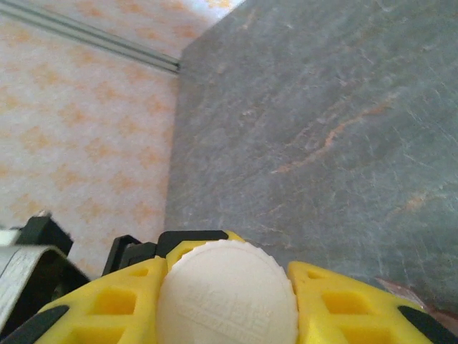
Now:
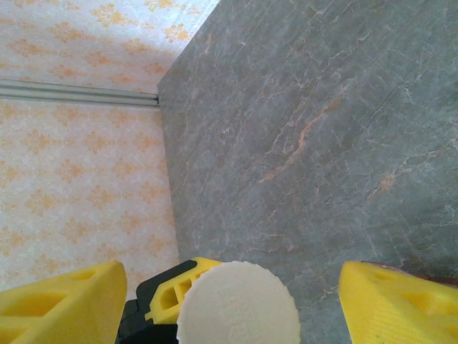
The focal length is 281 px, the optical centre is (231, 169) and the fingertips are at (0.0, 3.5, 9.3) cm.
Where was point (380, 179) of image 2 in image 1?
[407, 198]
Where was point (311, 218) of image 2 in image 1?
[319, 221]
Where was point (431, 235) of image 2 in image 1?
[450, 267]
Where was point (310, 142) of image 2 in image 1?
[339, 144]
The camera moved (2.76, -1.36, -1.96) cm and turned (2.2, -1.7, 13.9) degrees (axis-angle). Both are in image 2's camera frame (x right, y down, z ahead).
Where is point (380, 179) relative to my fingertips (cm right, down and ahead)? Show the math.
Same point in image 1: (407, 198)
Lens distortion: small
Corrected for the turn = (407, 198) rotated by (-2.2, 1.7, -13.9) degrees = (422, 164)
Disparity in x = 422 - 380 = 42 px
Pixels from centre = 422 - 231 = 191 px
Depth = (focal length * move right - pixels from centre * move ahead) / disparity = (281 * 2.76 - 191 * (-1.96)) / 42 = (775.56 - (-374.36)) / 42 = 1149.92 / 42 = 27.4 cm
Right of the camera = (x - centre x) * depth / focal length = (380 - 231) * 27.4 / 281 = 14.5 cm
Down from the camera = (y - centre y) * depth / focal length = (179 - 169) * 27.4 / 281 = 1.0 cm
From the fingertips = (right, down, depth) - fingertips = (14.5, 1.0, 27.4) - (0.0, 3.5, 9.3) = (14.5, -2.5, 18.1) cm
Between the fingers? no
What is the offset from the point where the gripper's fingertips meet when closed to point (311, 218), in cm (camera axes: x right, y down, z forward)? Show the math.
Same point in image 1: (319, 221)
Lens distortion: small
Corrected for the turn = (319, 221) rotated by (-2.2, 1.7, -13.9) degrees = (340, 209)
Disparity in x = 340 - 311 = 29 px
Pixels from centre = 340 - 231 = 109 px
Depth = (focal length * move right - pixels from centre * move ahead) / disparity = (281 * 2.76 - 109 * (-1.96)) / 29 = (775.56 - (-213.64)) / 29 = 989.2 / 29 = 34.1 cm
Right of the camera = (x - centre x) * depth / focal length = (311 - 231) * 34.1 / 281 = 9.7 cm
Down from the camera = (y - centre y) * depth / focal length = (218 - 169) * 34.1 / 281 = 5.9 cm
From the fingertips = (right, down, depth) - fingertips = (9.7, 5.9, 34.1) - (0.0, 3.5, 9.3) = (9.7, 2.4, 24.8) cm
Between the fingers? no
